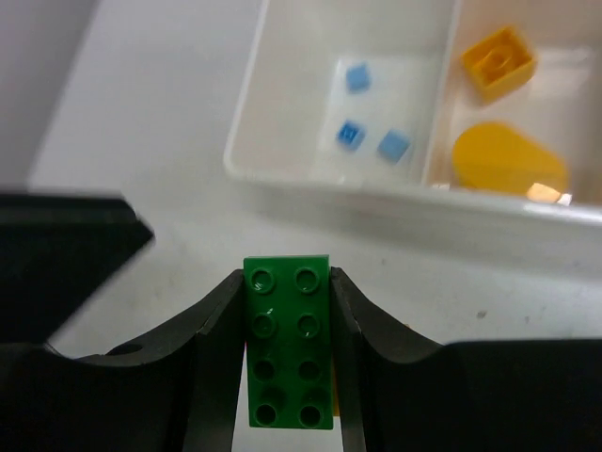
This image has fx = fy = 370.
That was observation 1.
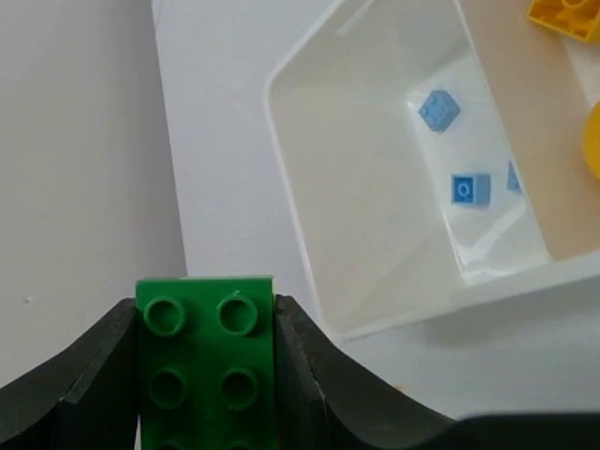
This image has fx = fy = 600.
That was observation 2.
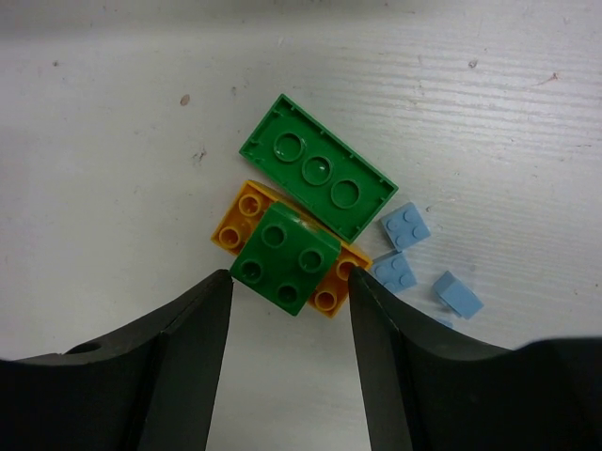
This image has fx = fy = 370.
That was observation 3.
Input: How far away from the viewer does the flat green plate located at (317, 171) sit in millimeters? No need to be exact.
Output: 161 millimetres
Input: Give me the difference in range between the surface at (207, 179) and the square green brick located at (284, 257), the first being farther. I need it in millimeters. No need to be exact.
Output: 38 millimetres
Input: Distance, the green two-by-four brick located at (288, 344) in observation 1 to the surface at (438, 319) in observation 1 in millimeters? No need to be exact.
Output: 145 millimetres
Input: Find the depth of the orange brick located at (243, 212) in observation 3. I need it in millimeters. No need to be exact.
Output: 156 millimetres
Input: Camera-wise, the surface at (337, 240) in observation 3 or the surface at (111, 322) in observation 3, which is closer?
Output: The surface at (337, 240) in observation 3
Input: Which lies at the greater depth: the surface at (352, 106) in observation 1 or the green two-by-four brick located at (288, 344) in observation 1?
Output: The surface at (352, 106) in observation 1
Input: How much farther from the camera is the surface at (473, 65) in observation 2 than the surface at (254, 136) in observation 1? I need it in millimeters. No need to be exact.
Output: 87 millimetres
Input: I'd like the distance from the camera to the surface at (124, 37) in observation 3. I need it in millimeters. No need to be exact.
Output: 175 millimetres
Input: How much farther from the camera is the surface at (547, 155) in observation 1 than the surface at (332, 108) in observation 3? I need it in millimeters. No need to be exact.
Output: 31 millimetres
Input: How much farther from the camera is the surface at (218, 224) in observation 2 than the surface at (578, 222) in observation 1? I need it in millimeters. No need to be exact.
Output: 440 millimetres
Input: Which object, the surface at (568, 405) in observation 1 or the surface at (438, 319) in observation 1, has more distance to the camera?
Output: The surface at (438, 319) in observation 1
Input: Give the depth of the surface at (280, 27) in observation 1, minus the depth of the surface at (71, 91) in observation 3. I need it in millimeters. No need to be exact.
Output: 56 millimetres
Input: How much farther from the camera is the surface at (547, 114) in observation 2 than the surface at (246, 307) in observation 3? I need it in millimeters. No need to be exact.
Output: 61 millimetres
